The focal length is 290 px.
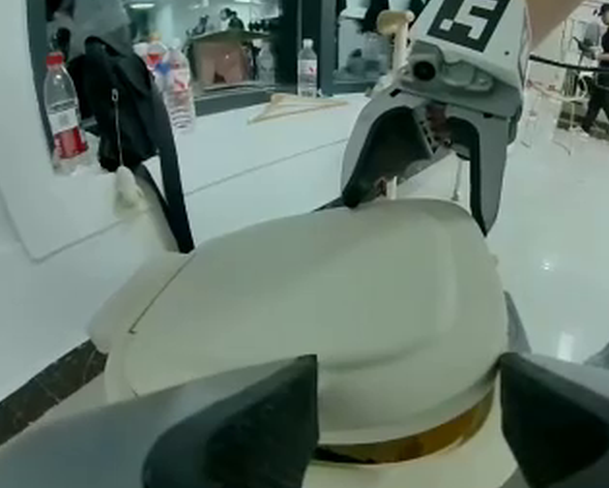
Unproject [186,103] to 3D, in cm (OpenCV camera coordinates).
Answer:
(-30.7, -33.2, 69.3)

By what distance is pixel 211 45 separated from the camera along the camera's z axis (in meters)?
0.909

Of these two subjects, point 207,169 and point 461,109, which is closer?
point 461,109

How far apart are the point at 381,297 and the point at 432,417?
55 millimetres

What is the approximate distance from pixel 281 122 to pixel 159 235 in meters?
0.440

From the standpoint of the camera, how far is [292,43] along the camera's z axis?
1.041 m

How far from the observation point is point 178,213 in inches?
24.85

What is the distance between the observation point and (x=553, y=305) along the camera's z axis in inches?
26.32

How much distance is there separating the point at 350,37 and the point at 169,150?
1.173 metres

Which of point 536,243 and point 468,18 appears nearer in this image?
point 468,18

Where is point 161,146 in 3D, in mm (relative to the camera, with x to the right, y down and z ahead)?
(-291, -183, 571)

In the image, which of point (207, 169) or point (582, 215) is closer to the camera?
point (207, 169)

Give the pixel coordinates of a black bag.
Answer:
(130, 128)

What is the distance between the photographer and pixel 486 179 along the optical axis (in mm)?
168

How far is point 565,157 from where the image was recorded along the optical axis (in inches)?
62.12

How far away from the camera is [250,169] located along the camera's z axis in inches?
29.12

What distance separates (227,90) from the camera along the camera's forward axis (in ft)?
3.166

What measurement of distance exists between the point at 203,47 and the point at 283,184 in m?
0.584
